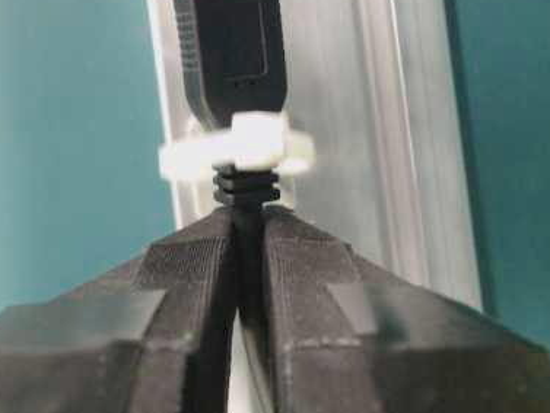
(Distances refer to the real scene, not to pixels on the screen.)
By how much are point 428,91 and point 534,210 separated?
45 millimetres

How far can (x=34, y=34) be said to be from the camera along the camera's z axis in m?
0.216

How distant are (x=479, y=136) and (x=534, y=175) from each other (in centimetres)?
1.6

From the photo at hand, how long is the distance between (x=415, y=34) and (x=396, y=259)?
1.83 inches

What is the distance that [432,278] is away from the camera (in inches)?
7.65

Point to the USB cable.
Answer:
(229, 44)

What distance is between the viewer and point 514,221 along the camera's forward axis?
0.220m

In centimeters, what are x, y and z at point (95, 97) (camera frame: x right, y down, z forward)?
(-4.1, -2.5, 21.7)

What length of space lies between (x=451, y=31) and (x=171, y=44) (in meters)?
0.066

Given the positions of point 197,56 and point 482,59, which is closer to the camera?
point 197,56

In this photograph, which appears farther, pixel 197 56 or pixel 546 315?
pixel 546 315

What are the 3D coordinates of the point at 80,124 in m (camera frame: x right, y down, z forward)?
(-0.044, -0.019, 0.216)

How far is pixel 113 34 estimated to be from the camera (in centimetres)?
21.7

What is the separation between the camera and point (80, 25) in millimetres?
217

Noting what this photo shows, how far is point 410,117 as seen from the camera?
19.5 centimetres

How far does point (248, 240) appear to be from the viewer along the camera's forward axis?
15.7 cm

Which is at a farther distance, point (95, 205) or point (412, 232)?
point (95, 205)

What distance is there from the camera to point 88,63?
21.7cm
